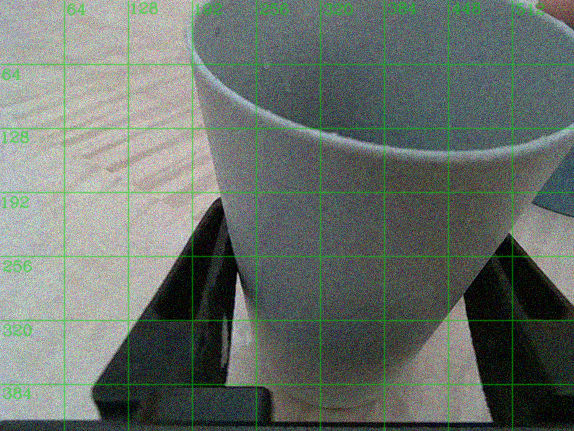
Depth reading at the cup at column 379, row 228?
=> ~2.6 in
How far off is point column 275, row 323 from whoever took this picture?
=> ~4.3 in
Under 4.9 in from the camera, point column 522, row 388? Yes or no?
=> yes
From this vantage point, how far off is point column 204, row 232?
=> ~4.6 in
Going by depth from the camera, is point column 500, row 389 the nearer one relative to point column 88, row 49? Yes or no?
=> yes
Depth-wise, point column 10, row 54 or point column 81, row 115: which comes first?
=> point column 81, row 115
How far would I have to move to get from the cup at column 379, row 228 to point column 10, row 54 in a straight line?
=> ~15.9 in
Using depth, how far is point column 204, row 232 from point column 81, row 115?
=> ~8.7 in
